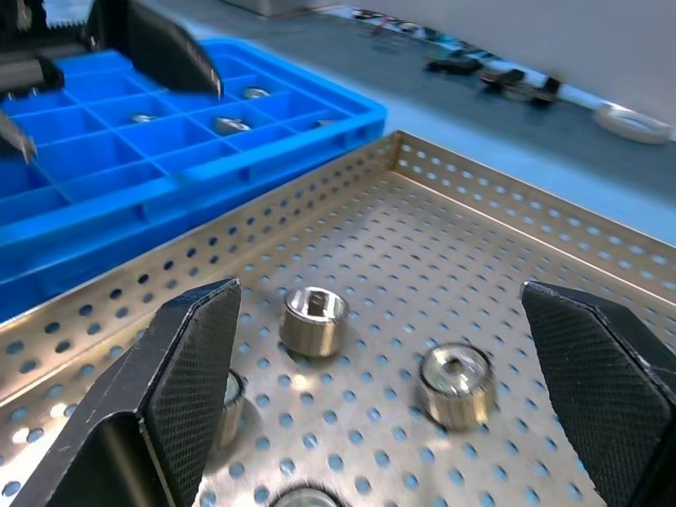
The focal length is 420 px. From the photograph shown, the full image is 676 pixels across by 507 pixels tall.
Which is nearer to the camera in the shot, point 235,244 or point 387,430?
point 387,430

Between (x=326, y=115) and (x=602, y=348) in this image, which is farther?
(x=326, y=115)

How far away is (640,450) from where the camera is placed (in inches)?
2.45

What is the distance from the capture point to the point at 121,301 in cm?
21.3

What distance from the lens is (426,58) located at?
0.726 metres

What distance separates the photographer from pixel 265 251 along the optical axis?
28.2 cm

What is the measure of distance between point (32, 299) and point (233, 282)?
0.527 feet

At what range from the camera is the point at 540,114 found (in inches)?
22.90

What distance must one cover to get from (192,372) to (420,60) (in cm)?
76.8

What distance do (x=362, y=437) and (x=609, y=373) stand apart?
0.142m

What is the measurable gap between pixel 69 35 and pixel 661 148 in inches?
26.02

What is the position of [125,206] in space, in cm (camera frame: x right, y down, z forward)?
(-10.4, -2.6, 20.8)

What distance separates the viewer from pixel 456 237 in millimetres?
325

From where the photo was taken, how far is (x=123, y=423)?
55 mm

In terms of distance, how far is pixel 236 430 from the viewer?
18.4cm

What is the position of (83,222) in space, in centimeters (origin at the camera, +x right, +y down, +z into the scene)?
(-11.8, -1.7, 19.7)

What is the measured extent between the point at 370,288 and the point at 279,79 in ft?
0.866

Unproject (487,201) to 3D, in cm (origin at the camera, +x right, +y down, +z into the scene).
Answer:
(13.3, -4.8, 35.1)

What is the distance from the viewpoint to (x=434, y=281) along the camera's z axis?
0.281 metres

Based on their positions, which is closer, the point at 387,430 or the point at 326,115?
the point at 387,430

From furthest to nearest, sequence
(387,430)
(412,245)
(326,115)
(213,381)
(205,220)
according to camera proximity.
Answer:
1. (326,115)
2. (412,245)
3. (205,220)
4. (387,430)
5. (213,381)

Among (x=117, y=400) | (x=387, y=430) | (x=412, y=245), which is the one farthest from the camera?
(x=412, y=245)

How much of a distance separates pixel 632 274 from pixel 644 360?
300mm
